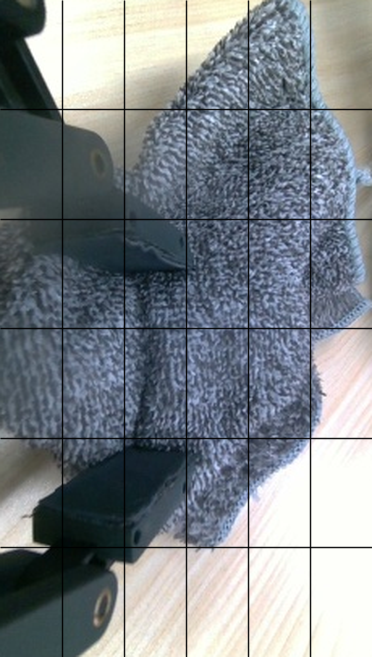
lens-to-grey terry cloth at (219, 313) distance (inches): 3.9
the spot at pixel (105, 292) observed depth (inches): 3.4
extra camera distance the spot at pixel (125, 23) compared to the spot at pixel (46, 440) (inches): 2.0
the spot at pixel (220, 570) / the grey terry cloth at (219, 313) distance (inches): 3.8
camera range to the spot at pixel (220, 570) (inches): 5.0
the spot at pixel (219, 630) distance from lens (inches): 4.9
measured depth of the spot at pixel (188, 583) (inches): 4.7
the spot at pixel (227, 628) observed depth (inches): 5.0
